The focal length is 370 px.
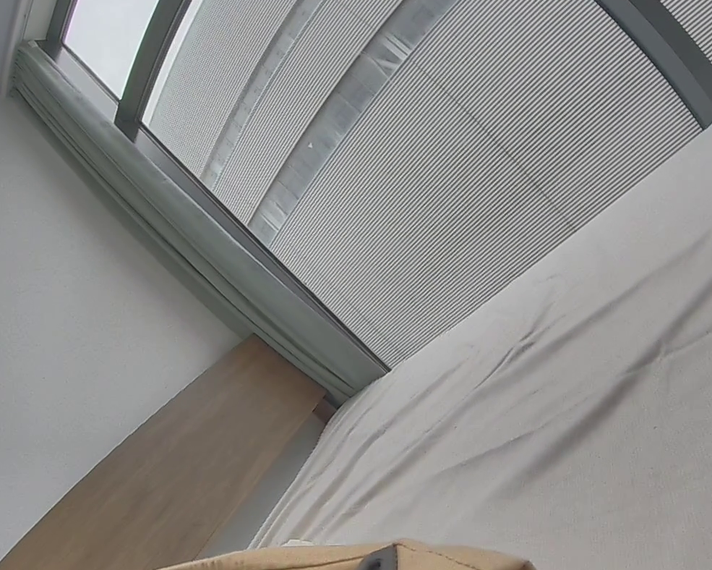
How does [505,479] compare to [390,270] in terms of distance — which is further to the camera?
[390,270]

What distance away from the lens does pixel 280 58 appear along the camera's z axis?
1.218m

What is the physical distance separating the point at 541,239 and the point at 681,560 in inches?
40.25

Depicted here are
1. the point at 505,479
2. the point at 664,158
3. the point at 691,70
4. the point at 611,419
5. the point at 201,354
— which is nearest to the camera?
the point at 611,419

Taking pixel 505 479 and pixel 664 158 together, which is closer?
pixel 505 479

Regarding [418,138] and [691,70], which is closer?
[691,70]

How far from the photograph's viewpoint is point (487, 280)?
1156 mm

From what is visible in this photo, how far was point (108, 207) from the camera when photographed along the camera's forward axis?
153.9 cm

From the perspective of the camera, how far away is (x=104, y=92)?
159.4 centimetres

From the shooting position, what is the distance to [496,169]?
105.3cm

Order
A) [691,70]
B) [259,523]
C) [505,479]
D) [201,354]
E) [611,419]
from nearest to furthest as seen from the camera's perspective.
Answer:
[611,419], [505,479], [691,70], [259,523], [201,354]

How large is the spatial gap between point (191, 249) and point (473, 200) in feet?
3.407

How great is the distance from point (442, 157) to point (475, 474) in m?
0.949

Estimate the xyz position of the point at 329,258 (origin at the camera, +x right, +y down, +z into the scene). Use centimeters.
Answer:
(-9.9, -9.7, 139.8)

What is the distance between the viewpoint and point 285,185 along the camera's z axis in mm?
1380

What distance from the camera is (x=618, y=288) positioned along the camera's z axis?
474 millimetres

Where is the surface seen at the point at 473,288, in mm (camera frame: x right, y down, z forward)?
(377, 4, 1185)

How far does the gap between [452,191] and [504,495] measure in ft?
3.134

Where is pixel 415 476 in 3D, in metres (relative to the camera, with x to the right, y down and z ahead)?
(0.088, 0.292, 0.522)

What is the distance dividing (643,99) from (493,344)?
81.2 centimetres

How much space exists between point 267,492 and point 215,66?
1552 millimetres

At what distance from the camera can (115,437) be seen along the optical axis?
993 mm

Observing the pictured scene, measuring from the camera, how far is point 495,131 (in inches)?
40.18
